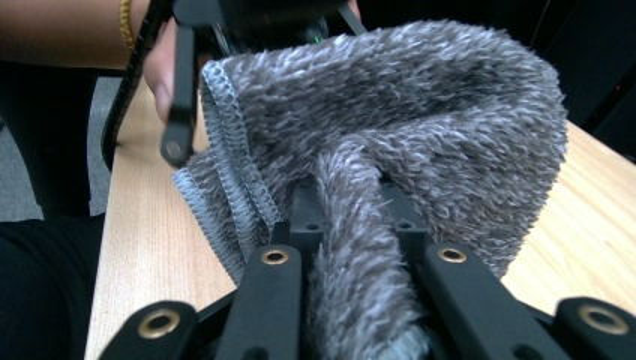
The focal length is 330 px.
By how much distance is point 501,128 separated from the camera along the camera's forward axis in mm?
91

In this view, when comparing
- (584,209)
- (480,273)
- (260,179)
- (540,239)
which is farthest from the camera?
(584,209)

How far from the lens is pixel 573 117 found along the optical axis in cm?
139.7

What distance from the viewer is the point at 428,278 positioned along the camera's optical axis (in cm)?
6.7

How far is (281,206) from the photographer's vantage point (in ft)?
0.305

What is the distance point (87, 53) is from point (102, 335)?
0.208m

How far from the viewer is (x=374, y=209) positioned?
3.05 inches

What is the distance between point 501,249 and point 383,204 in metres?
0.067

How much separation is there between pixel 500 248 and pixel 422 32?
0.272ft

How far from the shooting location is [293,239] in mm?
77

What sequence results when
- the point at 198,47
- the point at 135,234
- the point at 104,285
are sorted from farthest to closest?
the point at 135,234 → the point at 104,285 → the point at 198,47

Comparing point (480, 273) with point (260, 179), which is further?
point (260, 179)

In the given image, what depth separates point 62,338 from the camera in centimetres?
20.8

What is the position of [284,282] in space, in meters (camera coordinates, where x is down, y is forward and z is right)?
(0.019, 0.062, -0.006)

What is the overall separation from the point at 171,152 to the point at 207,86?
2.21 inches

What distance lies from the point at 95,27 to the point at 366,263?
27.3 centimetres

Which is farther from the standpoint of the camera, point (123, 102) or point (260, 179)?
point (123, 102)

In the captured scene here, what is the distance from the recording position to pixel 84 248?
27.4 centimetres

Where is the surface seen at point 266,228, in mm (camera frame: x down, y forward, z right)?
(14, 95, -15)

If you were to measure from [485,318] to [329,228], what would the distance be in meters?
0.037

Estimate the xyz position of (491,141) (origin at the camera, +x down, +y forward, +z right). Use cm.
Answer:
(-1.1, 9.1, 4.8)

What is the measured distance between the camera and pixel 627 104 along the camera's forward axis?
1.276 metres
